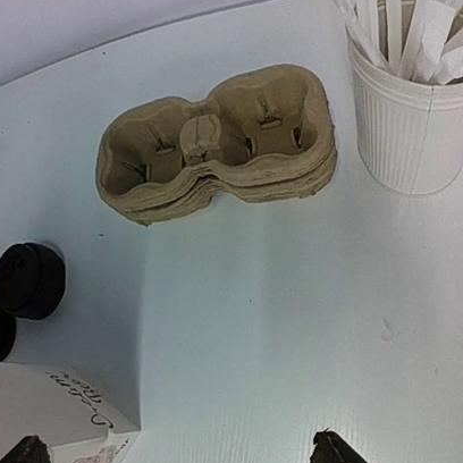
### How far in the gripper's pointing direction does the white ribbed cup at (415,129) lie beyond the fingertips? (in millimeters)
Close to 172 mm.

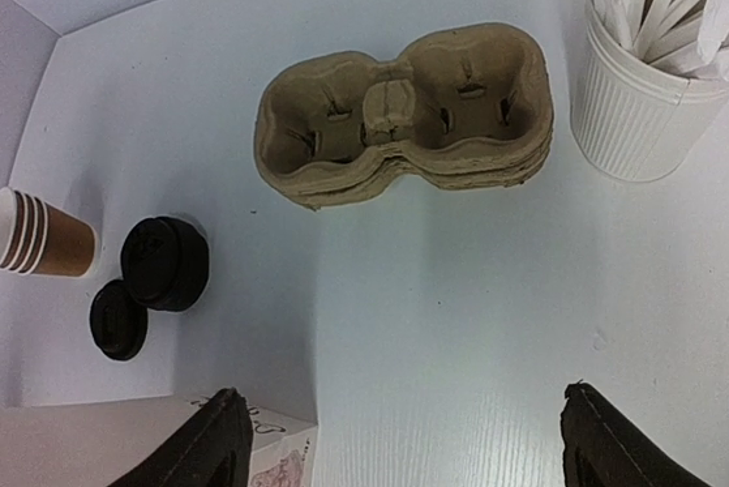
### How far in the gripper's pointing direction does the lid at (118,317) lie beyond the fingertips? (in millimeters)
Close to 230 mm.

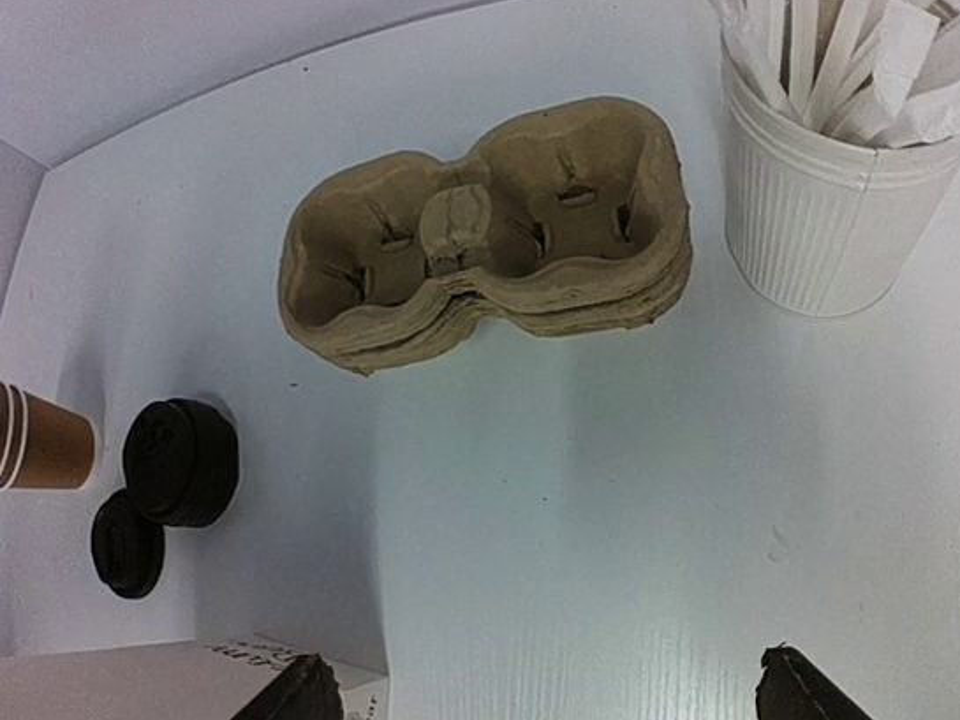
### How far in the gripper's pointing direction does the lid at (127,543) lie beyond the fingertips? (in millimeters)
Close to 225 mm.

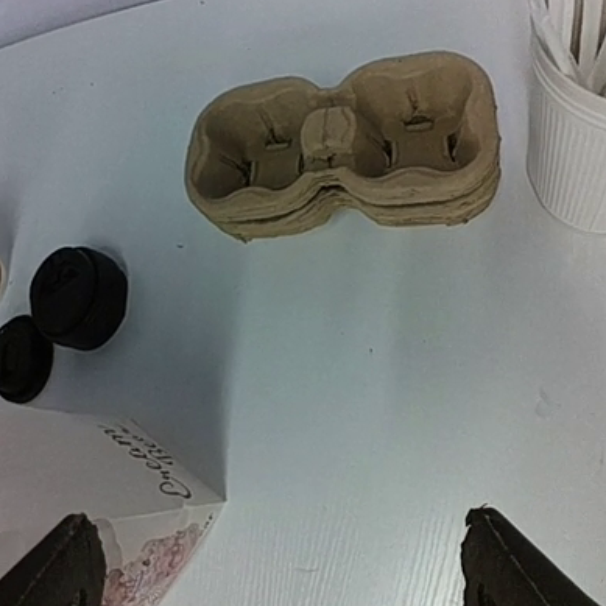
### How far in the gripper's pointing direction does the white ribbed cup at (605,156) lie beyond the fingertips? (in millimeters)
Close to 185 mm.

